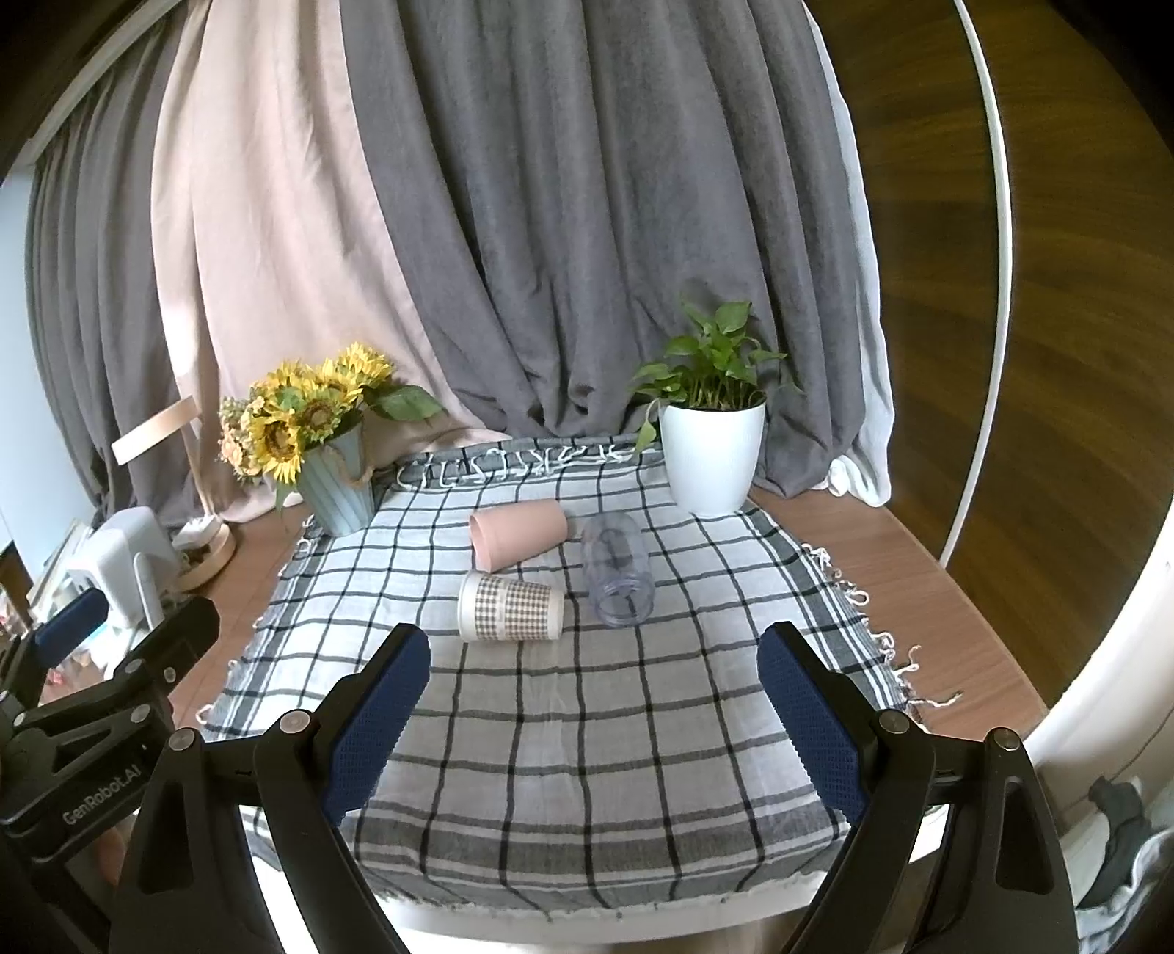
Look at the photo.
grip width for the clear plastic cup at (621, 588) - 6.2 centimetres
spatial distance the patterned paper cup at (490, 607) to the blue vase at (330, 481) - 35.5 centimetres
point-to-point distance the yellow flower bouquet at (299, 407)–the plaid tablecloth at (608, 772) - 53.3 centimetres
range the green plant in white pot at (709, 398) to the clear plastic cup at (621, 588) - 27.9 centimetres
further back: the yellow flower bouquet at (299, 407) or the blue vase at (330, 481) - the blue vase
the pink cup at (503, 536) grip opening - 6.7 centimetres
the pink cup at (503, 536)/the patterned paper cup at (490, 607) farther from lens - the pink cup
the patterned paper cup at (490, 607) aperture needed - 5.9 centimetres
